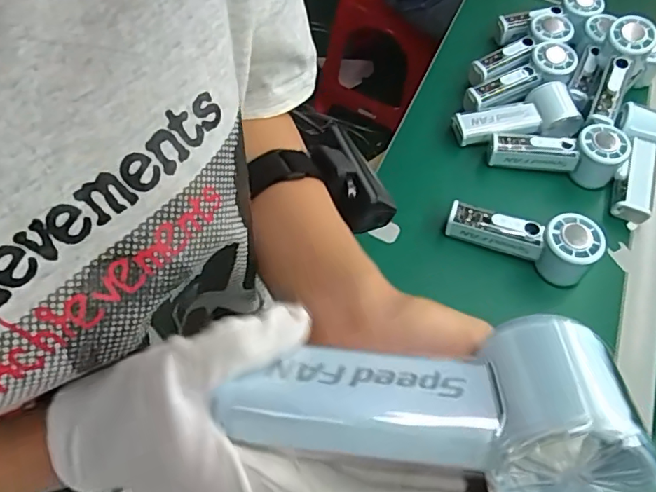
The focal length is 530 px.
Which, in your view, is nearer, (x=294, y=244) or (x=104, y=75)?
(x=104, y=75)

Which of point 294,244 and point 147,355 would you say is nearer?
point 147,355

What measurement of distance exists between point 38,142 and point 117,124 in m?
0.03

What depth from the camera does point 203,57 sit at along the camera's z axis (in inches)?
7.98

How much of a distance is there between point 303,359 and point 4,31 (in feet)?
0.50

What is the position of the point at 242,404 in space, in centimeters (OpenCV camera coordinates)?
(-3.0, 5.6, 20.4)

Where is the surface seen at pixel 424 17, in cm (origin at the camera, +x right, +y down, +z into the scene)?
(20.8, -49.2, 107.4)

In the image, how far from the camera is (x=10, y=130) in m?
0.17

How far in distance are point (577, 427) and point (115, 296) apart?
17.1 cm

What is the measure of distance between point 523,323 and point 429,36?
3.266 ft

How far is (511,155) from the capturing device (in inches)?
23.98

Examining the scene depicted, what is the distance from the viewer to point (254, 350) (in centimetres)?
20.4

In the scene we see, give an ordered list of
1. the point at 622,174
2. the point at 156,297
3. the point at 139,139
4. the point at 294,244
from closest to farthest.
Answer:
the point at 139,139 < the point at 156,297 < the point at 294,244 < the point at 622,174

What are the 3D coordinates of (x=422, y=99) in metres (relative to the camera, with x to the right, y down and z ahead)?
(0.127, -0.197, 0.679)

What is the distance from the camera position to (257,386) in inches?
8.13

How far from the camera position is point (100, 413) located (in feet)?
0.70

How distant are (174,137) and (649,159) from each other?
0.61m

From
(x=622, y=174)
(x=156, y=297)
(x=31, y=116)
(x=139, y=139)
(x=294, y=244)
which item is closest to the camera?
(x=31, y=116)

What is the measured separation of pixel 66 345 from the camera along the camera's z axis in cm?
20.2

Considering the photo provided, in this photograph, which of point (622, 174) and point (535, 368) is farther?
point (622, 174)

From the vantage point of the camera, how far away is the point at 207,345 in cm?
20.2

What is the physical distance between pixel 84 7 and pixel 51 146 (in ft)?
0.16

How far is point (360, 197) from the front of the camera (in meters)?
0.32
